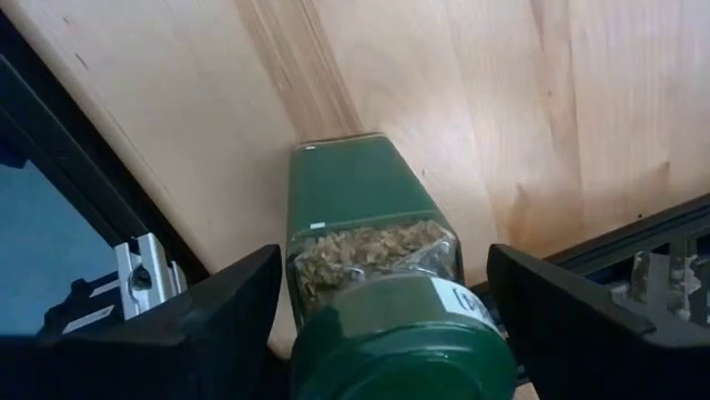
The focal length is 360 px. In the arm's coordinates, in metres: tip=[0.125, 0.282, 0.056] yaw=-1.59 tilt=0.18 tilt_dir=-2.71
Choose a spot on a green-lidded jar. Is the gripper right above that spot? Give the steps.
Green-lidded jar: at (377, 267)
Where the gripper would land: (368, 171)
Error right in the picture ≈ -0.007 m, after correcting for the viewing angle (in raw pixels, the point is right of the landing spot)
Error up in the picture ≈ 0.015 m, after correcting for the viewing angle (in raw pixels, the point is below the landing spot)
Picture right, in the arm's axes = (cos(yaw), sin(yaw)) = (cos(-1.59), sin(-1.59)) = (-0.019, -1.000)
Picture up, in the arm's axes = (-sin(yaw), cos(yaw)) = (1.000, -0.019)
Move = error right * picture right + error up * picture up = -0.007 * (-0.019, -1.000) + 0.015 * (1.000, -0.019) = (0.015, 0.007) m
New position = tip + move = (0.125, 0.282) + (0.015, 0.007) = (0.140, 0.289) m
Distance to move = sqrt(0.015^2 + 0.007^2) = 0.017 m
Lined up (within 0.02 m)? 0.017 < 0.02, so yes
